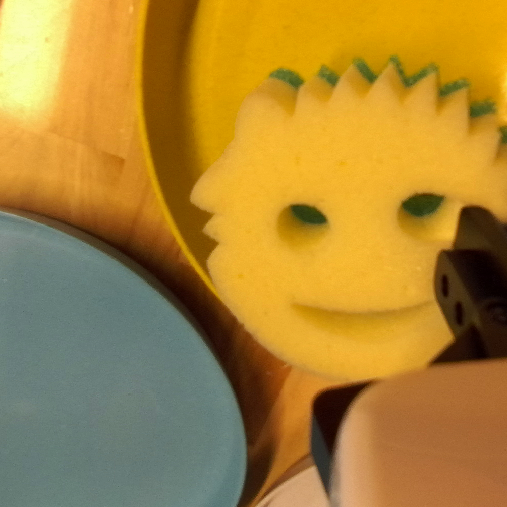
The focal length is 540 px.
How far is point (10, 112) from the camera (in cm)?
22.4
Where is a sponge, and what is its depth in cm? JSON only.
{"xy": [365, 151], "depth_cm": 14.5}
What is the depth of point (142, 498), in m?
0.317
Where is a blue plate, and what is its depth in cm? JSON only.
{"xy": [15, 401], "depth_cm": 29.4}
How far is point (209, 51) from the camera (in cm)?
20.3
